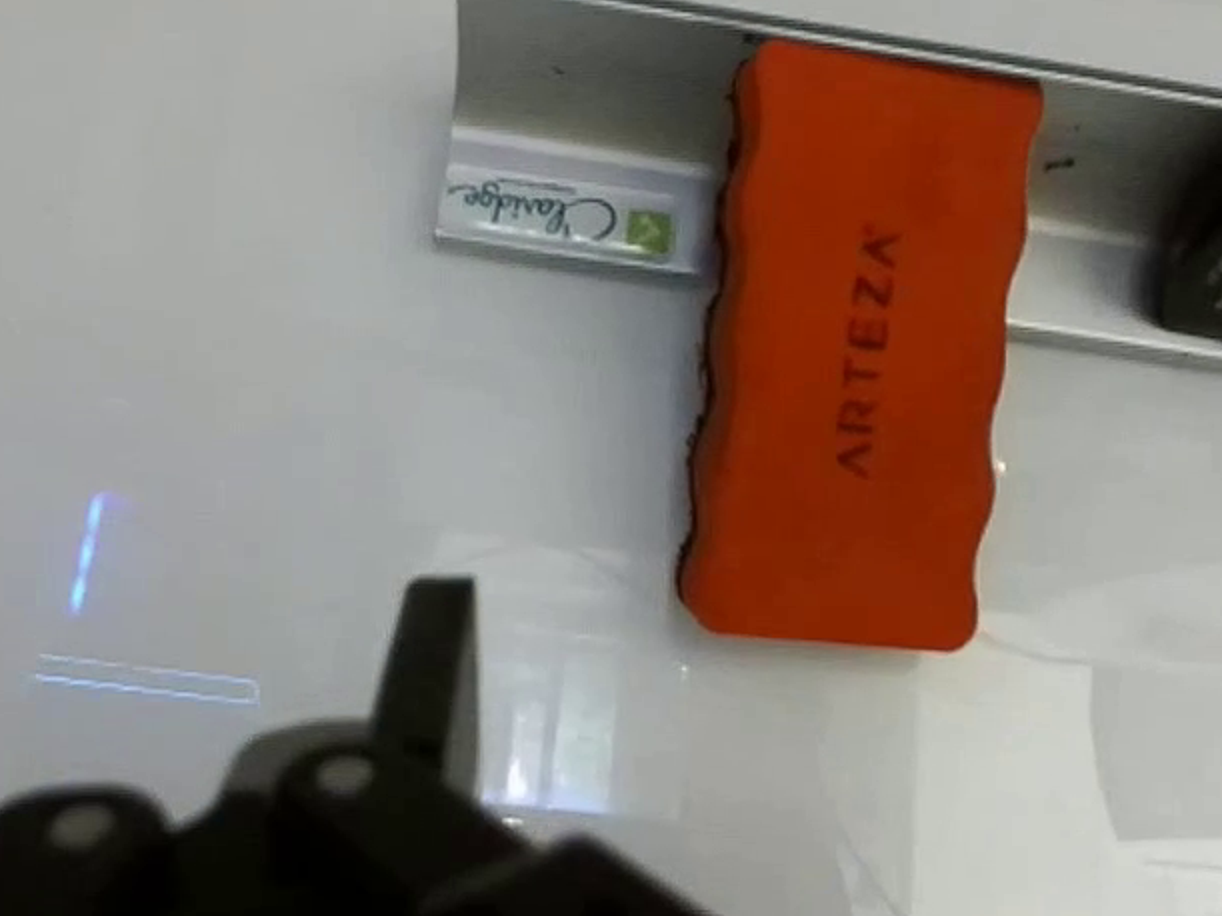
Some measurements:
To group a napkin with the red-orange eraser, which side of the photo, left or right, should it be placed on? Right
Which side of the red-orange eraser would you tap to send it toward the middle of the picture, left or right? Right
